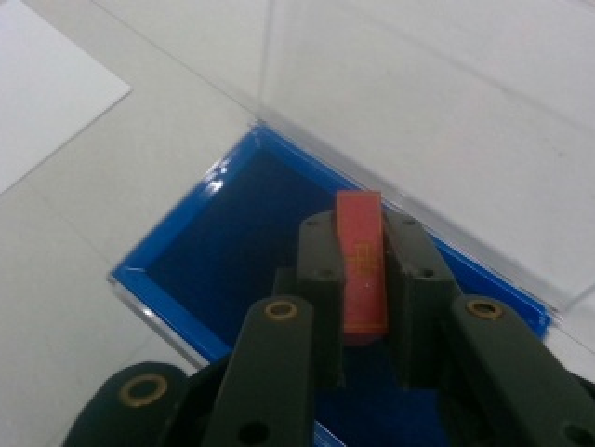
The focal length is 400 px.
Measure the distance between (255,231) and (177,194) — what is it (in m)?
0.05

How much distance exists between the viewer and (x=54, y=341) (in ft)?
0.52

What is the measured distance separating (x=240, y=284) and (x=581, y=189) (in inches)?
5.75

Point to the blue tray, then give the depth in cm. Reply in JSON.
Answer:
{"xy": [235, 231], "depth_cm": 15.1}

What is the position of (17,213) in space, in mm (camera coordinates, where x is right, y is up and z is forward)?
(-121, 4, 181)

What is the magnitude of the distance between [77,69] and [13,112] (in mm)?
36

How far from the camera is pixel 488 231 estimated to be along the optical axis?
160mm

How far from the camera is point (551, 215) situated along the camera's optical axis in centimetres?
16.0

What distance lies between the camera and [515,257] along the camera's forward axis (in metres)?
0.15

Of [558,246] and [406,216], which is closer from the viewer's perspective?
[406,216]

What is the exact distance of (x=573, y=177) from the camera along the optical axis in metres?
0.17

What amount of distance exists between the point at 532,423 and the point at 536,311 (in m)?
0.10

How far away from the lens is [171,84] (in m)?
0.20

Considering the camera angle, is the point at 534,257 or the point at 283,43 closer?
the point at 534,257

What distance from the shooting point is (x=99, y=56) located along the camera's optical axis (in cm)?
21.4

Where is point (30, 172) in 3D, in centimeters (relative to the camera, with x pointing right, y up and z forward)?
(-12.1, 2.3, 19.0)

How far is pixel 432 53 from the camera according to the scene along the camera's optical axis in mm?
198

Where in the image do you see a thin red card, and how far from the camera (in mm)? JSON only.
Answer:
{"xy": [365, 261], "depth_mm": 94}

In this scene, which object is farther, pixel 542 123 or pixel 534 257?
pixel 542 123
